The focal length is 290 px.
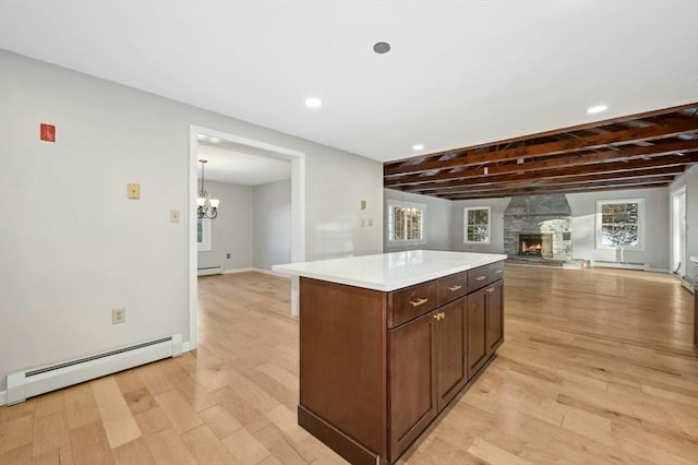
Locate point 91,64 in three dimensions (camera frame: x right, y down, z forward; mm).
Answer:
(-1909, -1239, 2172)

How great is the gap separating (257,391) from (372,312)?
129 centimetres

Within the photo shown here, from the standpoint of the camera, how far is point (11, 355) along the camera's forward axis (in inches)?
78.5

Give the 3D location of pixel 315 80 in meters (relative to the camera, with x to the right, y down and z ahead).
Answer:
(-0.27, -1.24, 2.40)

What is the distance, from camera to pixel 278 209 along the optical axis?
24.2ft

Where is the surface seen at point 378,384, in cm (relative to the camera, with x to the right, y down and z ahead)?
(14, 71, 138)

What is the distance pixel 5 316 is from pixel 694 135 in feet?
24.7

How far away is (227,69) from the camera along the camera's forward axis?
7.34 feet

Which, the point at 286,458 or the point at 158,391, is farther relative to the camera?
the point at 158,391

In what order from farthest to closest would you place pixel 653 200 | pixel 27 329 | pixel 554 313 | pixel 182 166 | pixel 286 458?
pixel 653 200
pixel 554 313
pixel 182 166
pixel 27 329
pixel 286 458

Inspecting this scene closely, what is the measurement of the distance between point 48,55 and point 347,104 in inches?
88.0

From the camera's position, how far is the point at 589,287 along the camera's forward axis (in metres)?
5.78

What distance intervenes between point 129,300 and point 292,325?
5.47 ft

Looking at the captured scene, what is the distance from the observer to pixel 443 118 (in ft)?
10.6

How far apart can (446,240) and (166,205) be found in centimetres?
1018

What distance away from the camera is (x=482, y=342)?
90.0 inches

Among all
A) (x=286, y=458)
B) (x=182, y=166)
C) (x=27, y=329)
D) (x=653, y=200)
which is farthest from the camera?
(x=653, y=200)

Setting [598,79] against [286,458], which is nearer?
[286,458]

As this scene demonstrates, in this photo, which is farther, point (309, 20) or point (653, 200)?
point (653, 200)

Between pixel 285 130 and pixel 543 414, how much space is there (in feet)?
11.6

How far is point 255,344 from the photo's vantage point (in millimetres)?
2947

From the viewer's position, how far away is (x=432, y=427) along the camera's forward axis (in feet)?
5.61

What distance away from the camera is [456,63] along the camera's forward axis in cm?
214
